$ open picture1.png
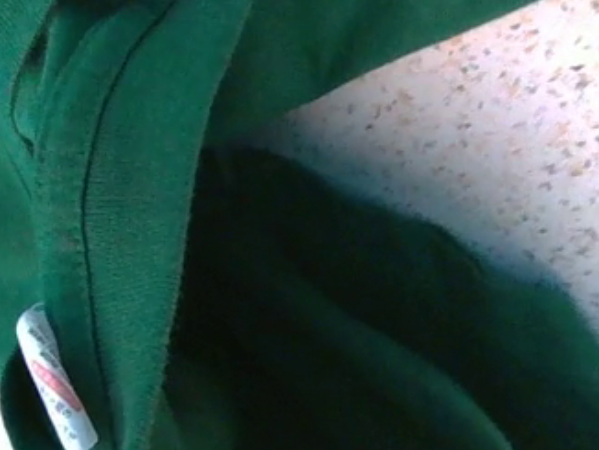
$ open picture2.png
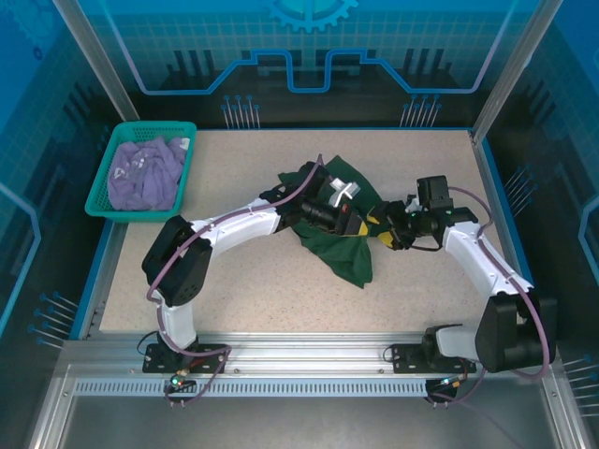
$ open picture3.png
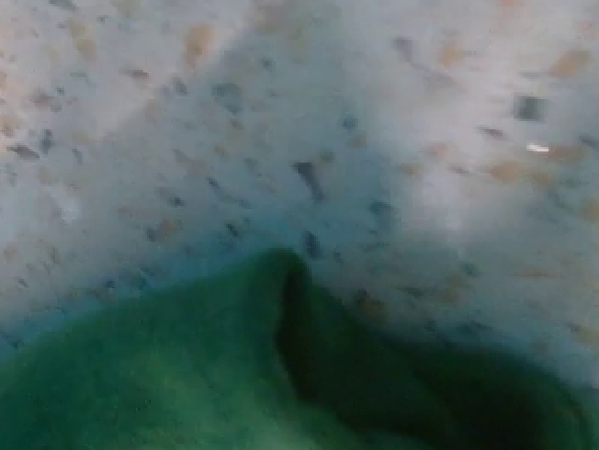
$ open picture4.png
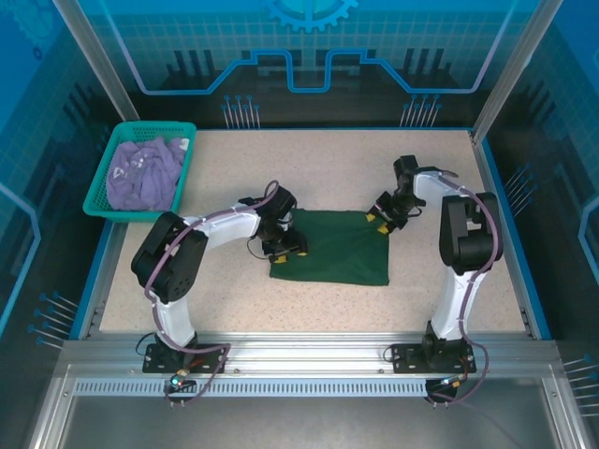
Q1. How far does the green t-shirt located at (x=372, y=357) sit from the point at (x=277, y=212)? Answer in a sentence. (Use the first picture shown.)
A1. The distance from the point at (x=277, y=212) to the green t-shirt located at (x=372, y=357) is 0.064 meters.

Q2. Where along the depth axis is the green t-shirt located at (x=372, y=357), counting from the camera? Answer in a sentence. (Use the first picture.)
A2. The camera's distance to the green t-shirt located at (x=372, y=357) comes out to 0.215 meters.

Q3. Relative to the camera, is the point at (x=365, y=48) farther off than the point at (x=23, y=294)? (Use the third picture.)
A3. No.

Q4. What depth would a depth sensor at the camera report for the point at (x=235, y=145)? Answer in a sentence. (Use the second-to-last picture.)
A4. Relative to the camera, the point at (x=235, y=145) sits at a depth of 0.075 meters.

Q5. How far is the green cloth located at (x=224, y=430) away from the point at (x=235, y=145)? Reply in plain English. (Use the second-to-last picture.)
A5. Straight-line distance, the green cloth located at (x=224, y=430) to the point at (x=235, y=145): 0.032 meters.

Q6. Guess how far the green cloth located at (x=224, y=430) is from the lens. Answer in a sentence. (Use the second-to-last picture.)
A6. Seen from the camera, the green cloth located at (x=224, y=430) lies at a depth of 0.081 meters.

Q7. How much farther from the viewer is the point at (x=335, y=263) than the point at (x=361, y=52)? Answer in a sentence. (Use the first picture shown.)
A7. The front-to-back separation from the point at (x=361, y=52) back to the point at (x=335, y=263) is 0.042 meters.

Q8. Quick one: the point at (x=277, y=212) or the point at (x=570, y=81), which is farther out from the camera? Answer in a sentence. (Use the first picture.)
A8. Of the point at (x=570, y=81) and the point at (x=277, y=212), the more distant from the viewpoint is the point at (x=277, y=212).

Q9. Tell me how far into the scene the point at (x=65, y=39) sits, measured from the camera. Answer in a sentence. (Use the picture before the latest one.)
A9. Measured from the camera, the point at (x=65, y=39) is 0.073 meters away.

